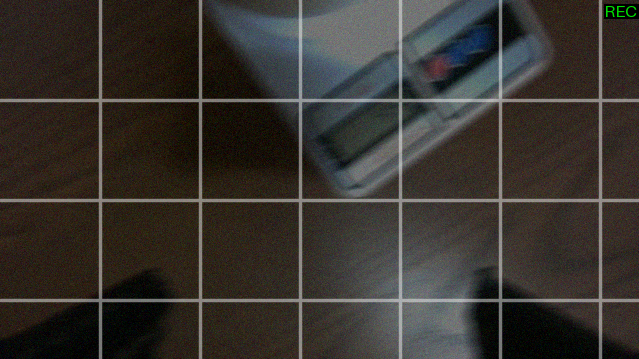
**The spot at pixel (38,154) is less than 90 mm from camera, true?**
No.

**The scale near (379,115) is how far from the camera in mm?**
193 mm.

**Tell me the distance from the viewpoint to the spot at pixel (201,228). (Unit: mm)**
217 mm.

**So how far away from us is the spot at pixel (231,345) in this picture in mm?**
219 mm.

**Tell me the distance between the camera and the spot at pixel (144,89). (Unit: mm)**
214 mm.

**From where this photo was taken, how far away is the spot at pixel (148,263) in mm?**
218 mm.

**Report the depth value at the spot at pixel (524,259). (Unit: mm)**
214 mm.

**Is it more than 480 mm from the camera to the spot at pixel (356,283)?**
No.

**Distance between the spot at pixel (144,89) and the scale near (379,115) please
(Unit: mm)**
156 mm.

